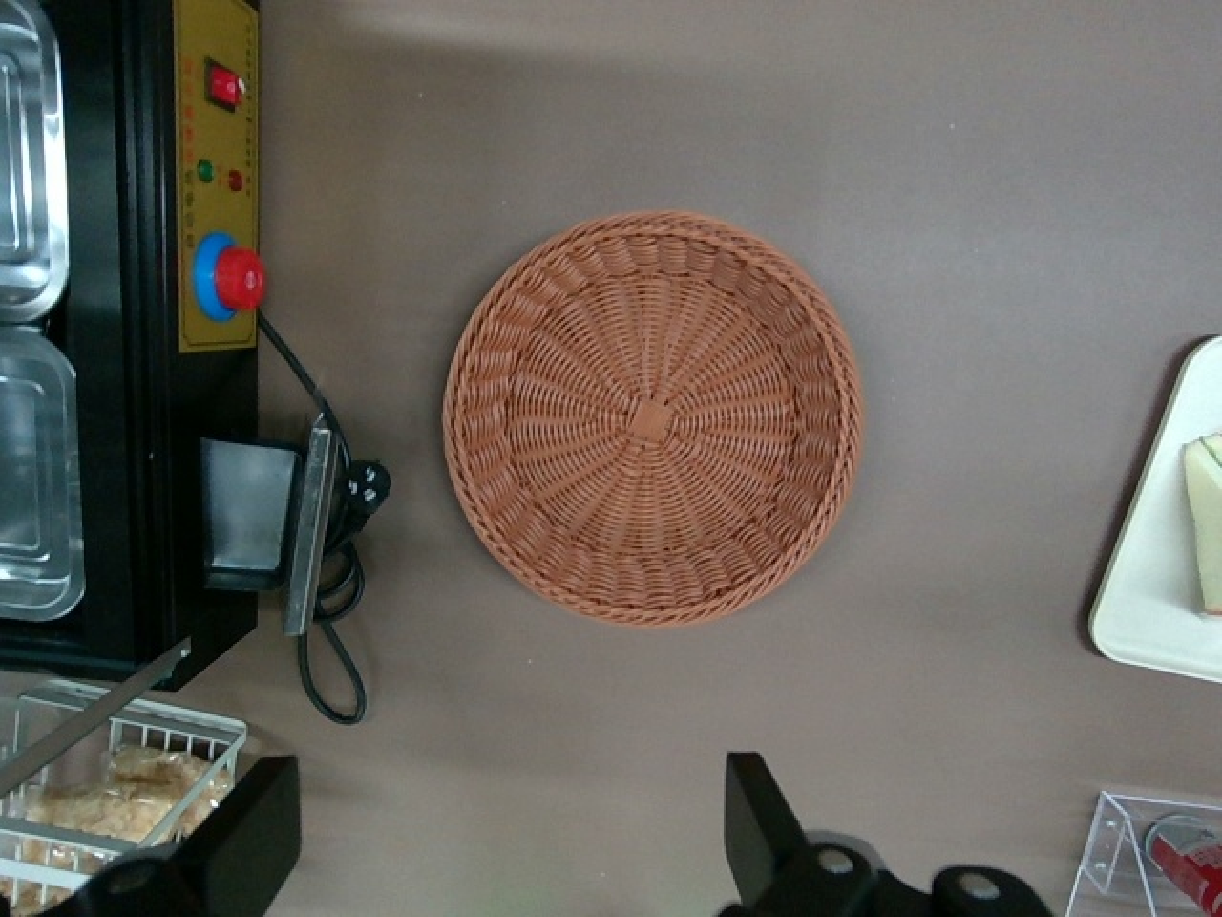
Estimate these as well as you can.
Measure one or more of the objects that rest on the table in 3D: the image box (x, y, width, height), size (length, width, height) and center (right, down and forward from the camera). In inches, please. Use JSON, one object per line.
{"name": "round wicker basket", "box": [443, 212, 418, 415], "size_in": [11.1, 11.1, 2.2], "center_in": [1.2, -1.0, 21.3]}

